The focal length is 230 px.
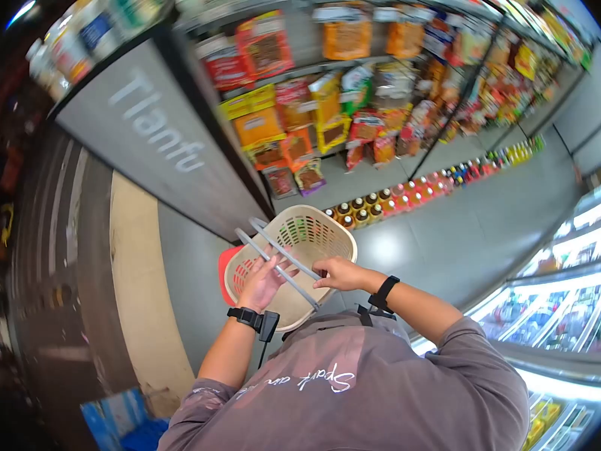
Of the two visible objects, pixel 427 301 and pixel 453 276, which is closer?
pixel 427 301

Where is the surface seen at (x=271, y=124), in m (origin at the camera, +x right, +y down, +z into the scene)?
(-0.127, -0.428, 0.912)

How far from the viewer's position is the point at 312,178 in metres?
1.383

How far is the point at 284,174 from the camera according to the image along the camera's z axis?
50.51 inches

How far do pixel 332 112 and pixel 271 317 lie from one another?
0.858 meters

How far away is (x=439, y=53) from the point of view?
650mm

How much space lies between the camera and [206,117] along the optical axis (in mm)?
487

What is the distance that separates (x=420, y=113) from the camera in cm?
109.4

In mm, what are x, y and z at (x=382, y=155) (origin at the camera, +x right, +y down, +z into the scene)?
(548, -463, 1418)

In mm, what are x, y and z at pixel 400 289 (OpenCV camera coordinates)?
(201, 130, 422)

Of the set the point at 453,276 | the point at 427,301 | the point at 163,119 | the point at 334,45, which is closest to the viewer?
the point at 427,301

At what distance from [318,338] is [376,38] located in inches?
37.38

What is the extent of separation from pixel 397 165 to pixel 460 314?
1.287 meters

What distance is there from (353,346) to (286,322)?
0.585m

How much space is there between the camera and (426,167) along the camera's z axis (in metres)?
1.331

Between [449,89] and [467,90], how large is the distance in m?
0.146

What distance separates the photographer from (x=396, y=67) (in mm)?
741

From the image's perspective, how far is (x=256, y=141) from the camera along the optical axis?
38.61 inches

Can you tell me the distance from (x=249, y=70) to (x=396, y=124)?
999 millimetres

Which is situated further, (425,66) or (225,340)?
(425,66)

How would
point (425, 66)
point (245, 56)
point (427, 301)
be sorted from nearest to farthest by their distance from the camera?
point (427, 301)
point (245, 56)
point (425, 66)

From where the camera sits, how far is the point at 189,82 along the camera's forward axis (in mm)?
373

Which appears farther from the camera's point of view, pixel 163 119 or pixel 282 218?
pixel 282 218
